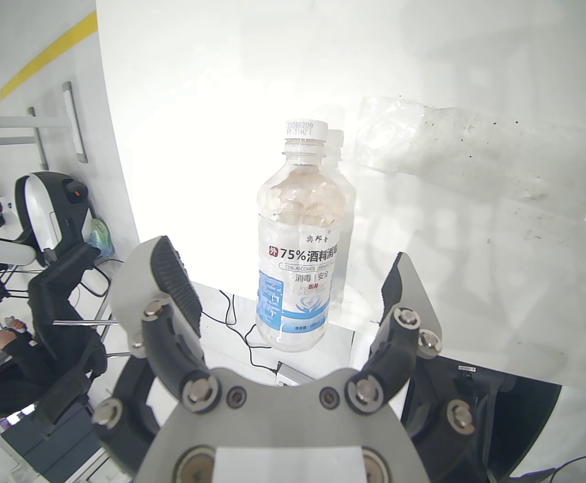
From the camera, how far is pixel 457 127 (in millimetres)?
136

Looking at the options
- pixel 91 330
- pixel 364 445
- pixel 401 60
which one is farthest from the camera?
pixel 91 330

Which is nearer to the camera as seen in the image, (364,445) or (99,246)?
(364,445)

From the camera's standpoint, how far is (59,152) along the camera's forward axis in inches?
56.89

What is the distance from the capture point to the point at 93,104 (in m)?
1.17

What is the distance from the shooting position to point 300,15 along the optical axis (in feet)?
0.50

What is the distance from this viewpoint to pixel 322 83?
0.16 meters

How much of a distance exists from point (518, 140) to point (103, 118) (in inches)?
66.77

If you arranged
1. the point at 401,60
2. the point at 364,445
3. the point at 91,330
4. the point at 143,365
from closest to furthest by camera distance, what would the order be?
the point at 364,445
the point at 143,365
the point at 401,60
the point at 91,330

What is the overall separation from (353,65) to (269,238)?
137 millimetres

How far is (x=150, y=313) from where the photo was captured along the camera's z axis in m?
0.08

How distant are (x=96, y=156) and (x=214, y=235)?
62.89 inches

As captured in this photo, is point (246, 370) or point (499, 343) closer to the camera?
point (499, 343)

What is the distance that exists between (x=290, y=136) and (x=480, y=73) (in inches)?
4.88

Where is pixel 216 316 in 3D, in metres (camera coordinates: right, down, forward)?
(-0.403, 0.430, 1.280)

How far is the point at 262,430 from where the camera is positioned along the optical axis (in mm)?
52

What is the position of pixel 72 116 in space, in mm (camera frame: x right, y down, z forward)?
(-1317, -788, 1242)

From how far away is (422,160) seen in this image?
0.495ft

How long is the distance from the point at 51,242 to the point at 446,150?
1897mm

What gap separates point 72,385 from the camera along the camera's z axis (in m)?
1.03

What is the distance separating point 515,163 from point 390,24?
0.397ft

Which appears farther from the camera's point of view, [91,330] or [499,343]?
[91,330]

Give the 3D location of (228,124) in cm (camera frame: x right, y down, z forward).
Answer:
(-5.4, -11.4, 20.7)
